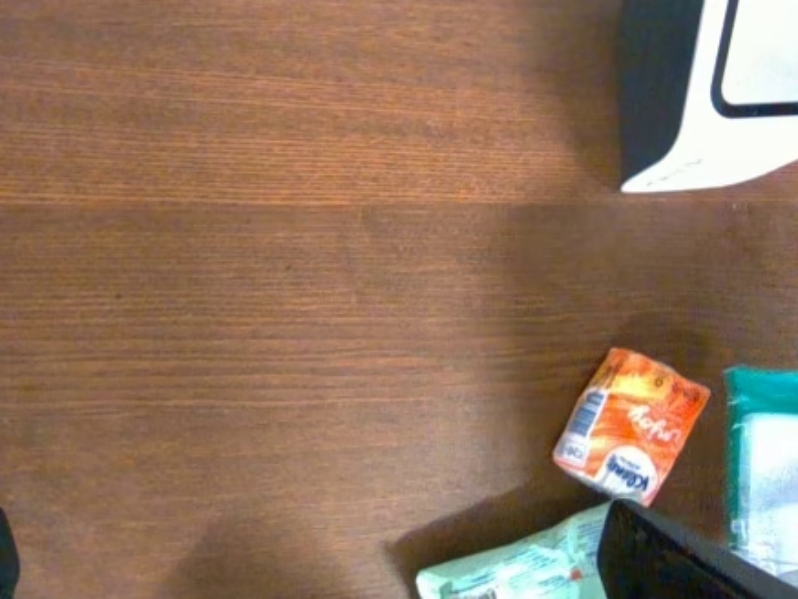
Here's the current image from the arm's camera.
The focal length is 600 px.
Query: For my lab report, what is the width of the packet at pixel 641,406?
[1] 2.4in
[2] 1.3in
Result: [1] 2.4in
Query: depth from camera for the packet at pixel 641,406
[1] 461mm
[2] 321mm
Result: [2] 321mm
